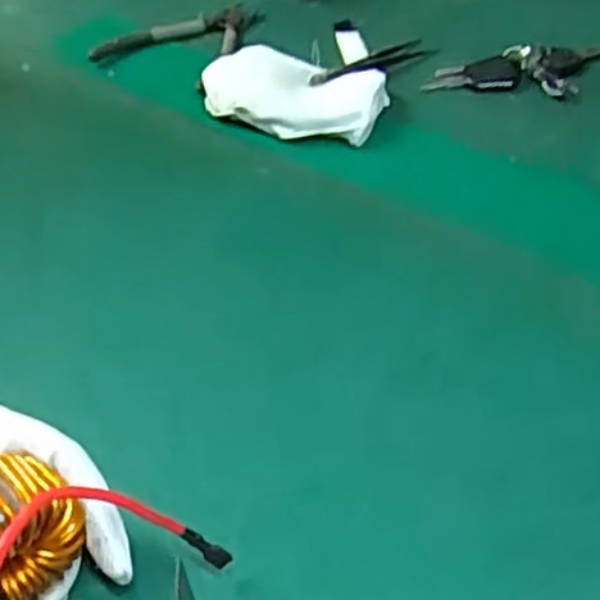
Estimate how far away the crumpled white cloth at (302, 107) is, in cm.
59.2
